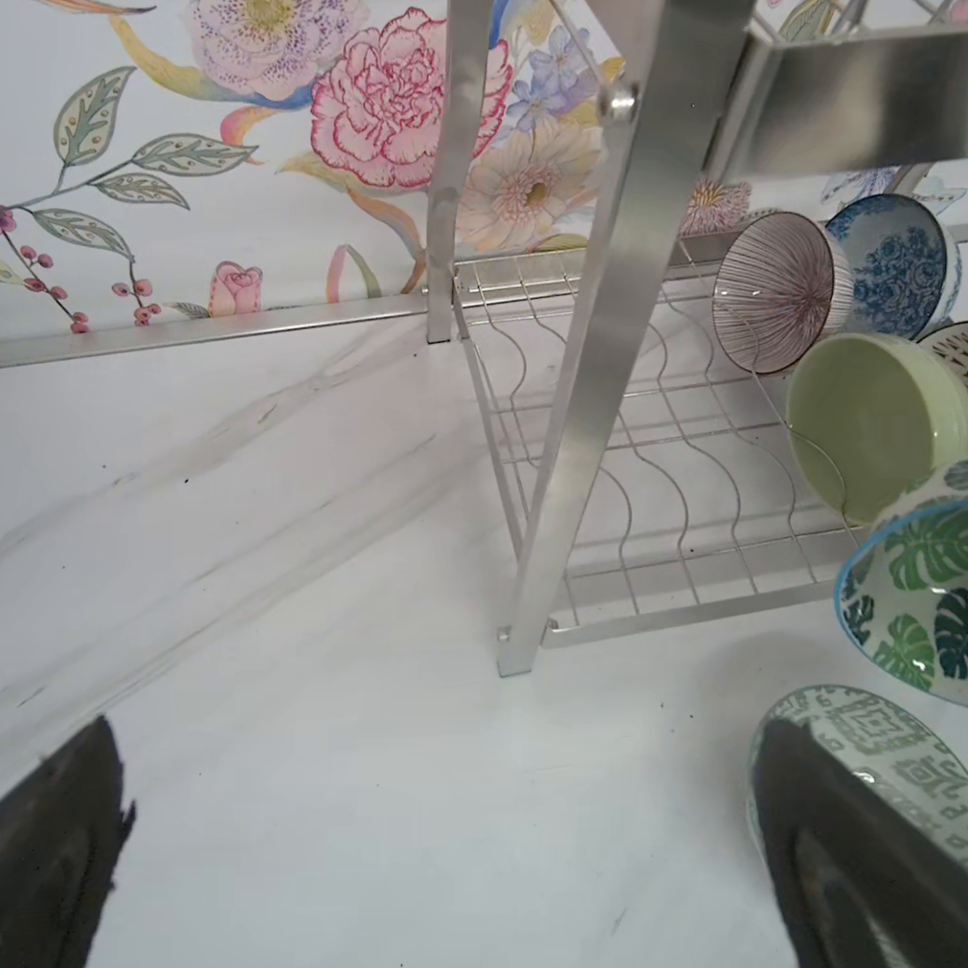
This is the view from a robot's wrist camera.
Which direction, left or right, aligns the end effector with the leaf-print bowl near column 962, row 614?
right
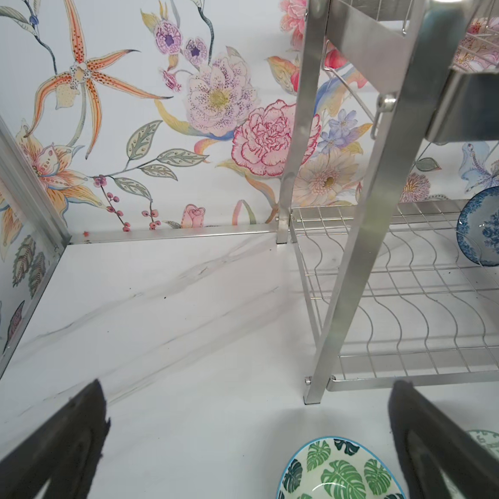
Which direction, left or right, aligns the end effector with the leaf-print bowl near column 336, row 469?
right
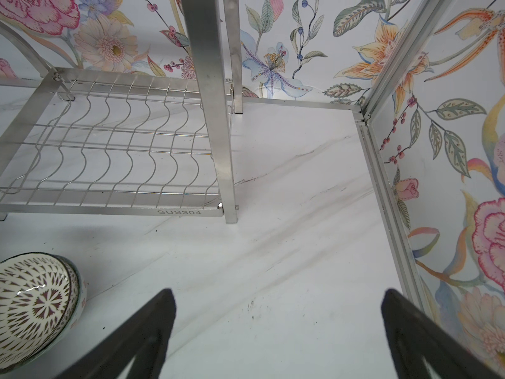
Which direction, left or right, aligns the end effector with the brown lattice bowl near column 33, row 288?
left
